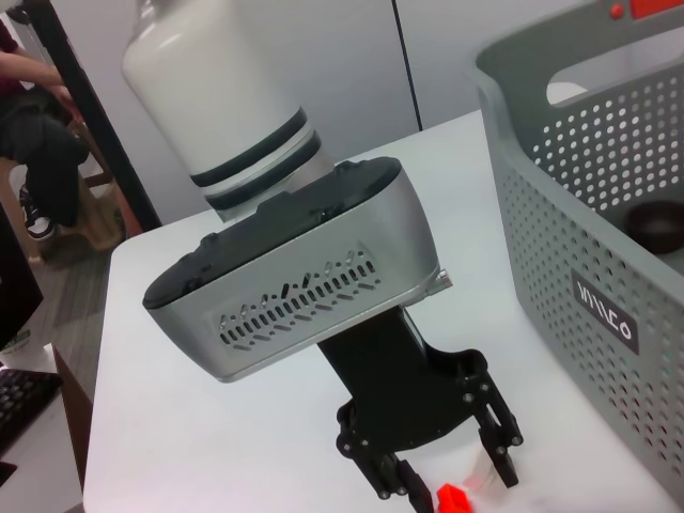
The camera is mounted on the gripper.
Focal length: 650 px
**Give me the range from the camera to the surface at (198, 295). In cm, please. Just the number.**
23.2

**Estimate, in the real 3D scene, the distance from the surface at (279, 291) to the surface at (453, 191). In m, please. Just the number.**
0.457

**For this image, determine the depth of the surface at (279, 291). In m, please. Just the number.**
0.232

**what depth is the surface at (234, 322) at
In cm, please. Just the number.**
23.8

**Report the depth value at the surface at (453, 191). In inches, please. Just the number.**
26.0

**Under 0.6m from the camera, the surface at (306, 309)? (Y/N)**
Y

